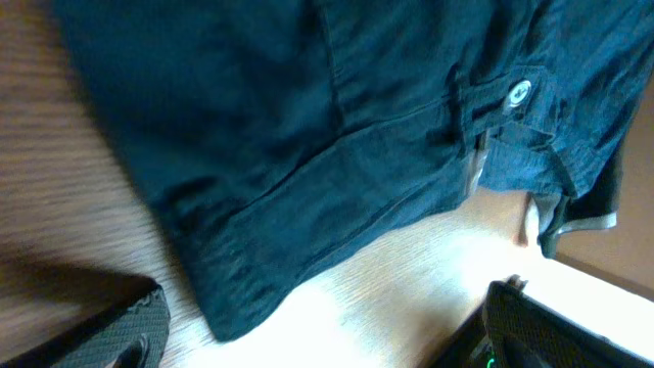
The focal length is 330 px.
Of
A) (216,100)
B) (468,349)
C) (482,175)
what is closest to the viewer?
(216,100)

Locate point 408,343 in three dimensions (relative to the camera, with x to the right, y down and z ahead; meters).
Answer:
(0.062, 0.123, 0.256)

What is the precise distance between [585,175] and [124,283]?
1.407 ft

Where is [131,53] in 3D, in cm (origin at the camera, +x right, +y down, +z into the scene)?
(-4.6, -3.0, 7.6)

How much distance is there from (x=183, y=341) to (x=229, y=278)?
0.082ft

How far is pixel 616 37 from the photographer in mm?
312

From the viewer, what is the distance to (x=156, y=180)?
0.291 feet

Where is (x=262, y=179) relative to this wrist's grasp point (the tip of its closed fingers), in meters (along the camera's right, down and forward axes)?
(-0.021, -0.036, 0.017)

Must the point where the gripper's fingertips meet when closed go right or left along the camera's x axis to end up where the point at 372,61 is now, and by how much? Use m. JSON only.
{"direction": "right", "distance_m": 0.019}

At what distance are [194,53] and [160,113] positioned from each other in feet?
0.060

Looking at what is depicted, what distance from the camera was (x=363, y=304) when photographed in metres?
0.186

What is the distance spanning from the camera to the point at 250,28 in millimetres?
94

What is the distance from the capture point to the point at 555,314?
7.2 centimetres

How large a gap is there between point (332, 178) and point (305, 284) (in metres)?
0.049

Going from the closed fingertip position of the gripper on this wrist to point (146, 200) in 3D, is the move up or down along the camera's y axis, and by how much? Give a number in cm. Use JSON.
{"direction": "up", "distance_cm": 2.9}

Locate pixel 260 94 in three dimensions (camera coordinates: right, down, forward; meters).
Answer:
(-0.022, -0.028, 0.105)

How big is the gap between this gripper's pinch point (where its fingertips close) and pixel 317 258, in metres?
0.048

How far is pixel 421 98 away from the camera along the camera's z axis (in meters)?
0.165

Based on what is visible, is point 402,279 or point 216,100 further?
point 402,279

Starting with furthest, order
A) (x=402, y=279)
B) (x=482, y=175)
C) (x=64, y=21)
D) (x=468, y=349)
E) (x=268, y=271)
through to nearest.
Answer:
(x=468, y=349) → (x=482, y=175) → (x=402, y=279) → (x=268, y=271) → (x=64, y=21)

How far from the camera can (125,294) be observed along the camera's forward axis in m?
0.091

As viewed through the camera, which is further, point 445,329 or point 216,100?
point 445,329

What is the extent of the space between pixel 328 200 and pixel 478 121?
0.413 feet

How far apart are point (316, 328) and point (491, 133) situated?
171mm

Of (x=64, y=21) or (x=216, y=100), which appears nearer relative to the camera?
(x=64, y=21)

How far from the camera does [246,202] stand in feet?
0.361

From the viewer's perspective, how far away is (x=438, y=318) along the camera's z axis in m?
0.291
